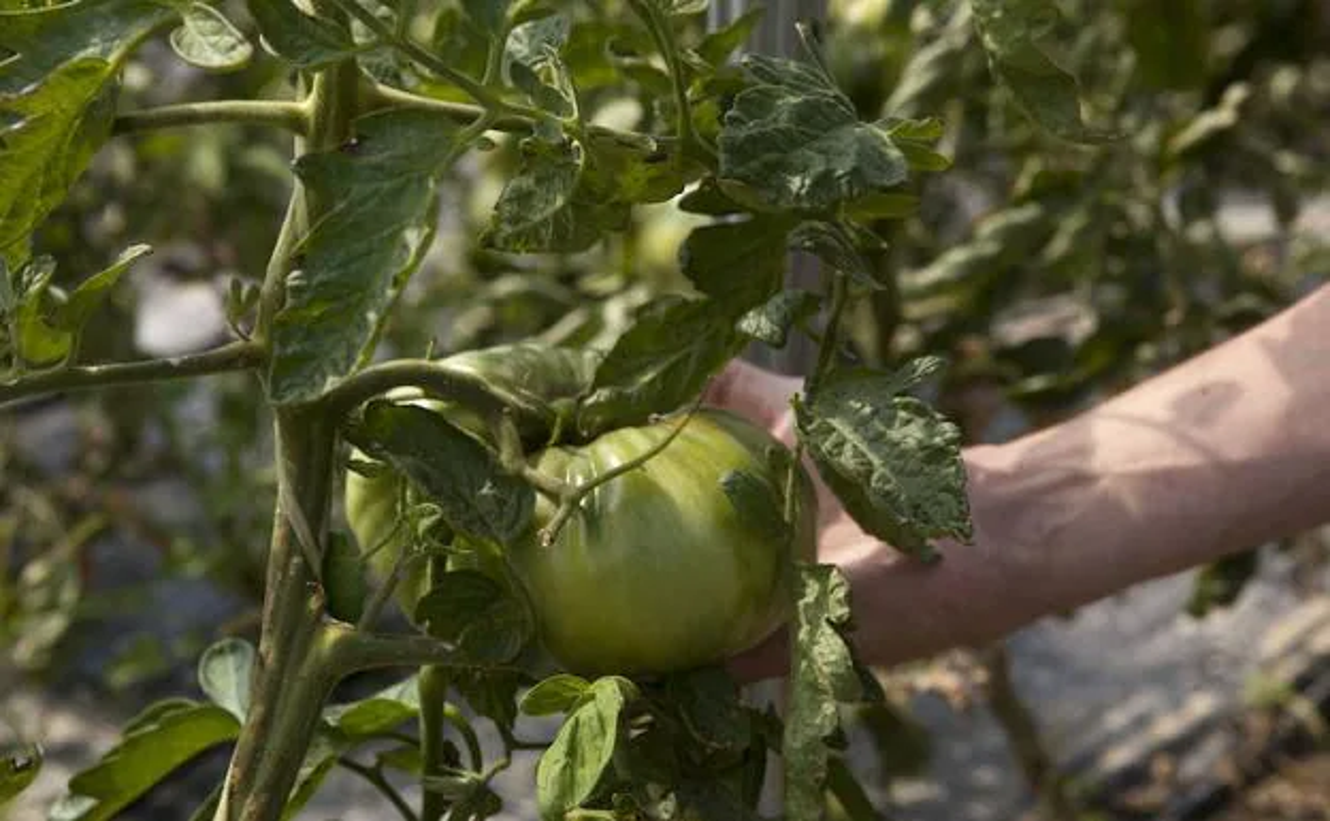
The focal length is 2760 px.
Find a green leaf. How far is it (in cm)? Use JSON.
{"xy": [357, 246], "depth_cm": 81.7}
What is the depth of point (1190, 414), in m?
1.22
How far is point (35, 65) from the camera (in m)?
0.82
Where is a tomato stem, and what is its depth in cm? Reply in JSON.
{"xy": [606, 478], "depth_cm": 90.0}
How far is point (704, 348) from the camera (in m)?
0.94
